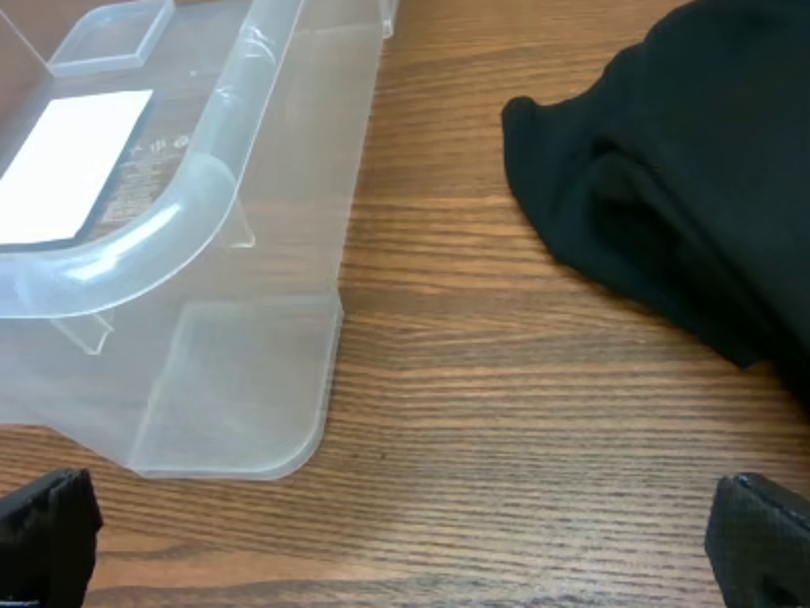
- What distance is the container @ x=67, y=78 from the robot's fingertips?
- 437 mm
